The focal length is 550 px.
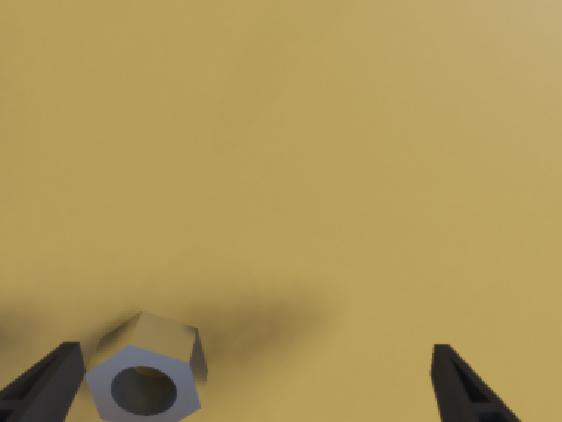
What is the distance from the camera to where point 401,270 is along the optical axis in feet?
0.450

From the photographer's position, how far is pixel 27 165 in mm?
126

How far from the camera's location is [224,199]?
12.9 cm

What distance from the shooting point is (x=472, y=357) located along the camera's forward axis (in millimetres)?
150

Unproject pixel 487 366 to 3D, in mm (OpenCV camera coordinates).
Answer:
(58, 44, 151)

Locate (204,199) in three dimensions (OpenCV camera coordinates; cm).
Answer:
(-1.8, -0.3, 12.9)

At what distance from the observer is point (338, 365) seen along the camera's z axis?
0.495 ft

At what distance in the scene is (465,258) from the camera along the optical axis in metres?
0.136

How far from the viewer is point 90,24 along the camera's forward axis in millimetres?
112

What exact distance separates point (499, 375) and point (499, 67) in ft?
0.287

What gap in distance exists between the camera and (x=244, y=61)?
11.5 centimetres

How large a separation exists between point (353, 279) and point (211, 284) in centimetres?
3.6

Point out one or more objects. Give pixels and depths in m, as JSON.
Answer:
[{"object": "nut", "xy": [140, 390], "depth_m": 0.147}]
